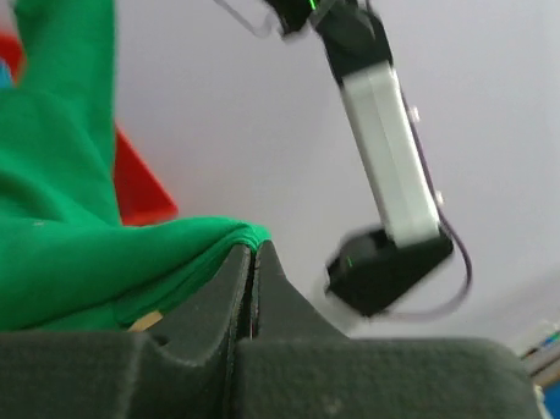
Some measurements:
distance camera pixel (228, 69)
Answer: Approximately 918 mm.
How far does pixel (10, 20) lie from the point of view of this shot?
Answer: Its depth is about 856 mm.
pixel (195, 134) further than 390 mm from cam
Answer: yep
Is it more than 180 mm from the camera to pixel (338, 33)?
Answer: yep
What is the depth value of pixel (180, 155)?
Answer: Depth: 962 mm.
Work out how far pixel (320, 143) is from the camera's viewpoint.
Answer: 895 mm from the camera.
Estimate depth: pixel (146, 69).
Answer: Roughly 957 mm.
